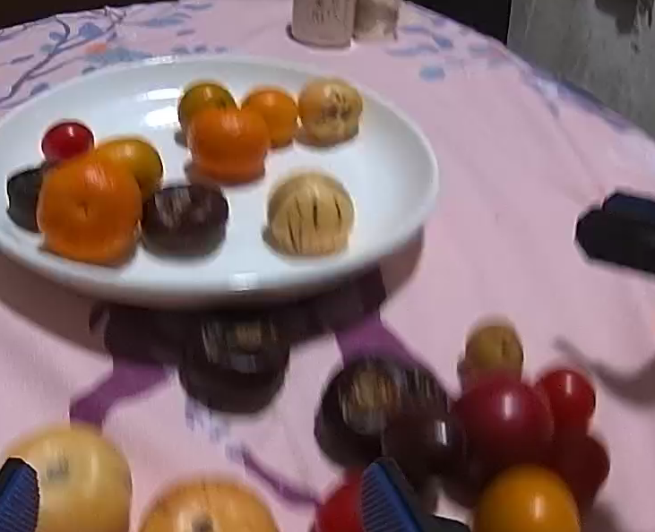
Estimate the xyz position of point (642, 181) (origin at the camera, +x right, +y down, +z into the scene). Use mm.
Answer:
(280, -79, 423)

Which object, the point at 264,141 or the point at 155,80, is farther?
the point at 155,80

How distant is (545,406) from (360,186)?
0.18m

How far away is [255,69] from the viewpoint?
0.39m

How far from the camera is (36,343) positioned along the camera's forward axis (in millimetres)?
204

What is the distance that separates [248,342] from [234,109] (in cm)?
15.0

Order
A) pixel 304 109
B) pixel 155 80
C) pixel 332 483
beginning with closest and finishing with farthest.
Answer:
pixel 332 483 → pixel 304 109 → pixel 155 80

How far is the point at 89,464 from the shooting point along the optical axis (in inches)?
5.56

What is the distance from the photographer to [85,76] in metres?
0.34

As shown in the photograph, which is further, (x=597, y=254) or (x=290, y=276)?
(x=290, y=276)

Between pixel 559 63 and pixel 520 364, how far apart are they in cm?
175.3

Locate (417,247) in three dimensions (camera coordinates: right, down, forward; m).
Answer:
(0.049, -0.010, 0.295)

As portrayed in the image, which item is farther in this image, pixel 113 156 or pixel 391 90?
pixel 391 90

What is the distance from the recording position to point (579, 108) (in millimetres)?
518

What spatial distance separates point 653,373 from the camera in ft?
0.80

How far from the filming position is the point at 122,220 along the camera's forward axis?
0.736 ft

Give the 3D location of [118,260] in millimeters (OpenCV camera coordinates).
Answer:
(-95, -4, 240)

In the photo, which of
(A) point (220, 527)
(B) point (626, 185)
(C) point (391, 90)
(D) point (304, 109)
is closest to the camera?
(A) point (220, 527)

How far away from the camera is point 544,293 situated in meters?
0.28

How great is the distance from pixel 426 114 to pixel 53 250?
1.061 ft

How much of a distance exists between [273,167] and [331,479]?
0.650 ft

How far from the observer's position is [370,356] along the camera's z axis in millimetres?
207

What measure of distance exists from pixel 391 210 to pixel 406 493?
206 mm
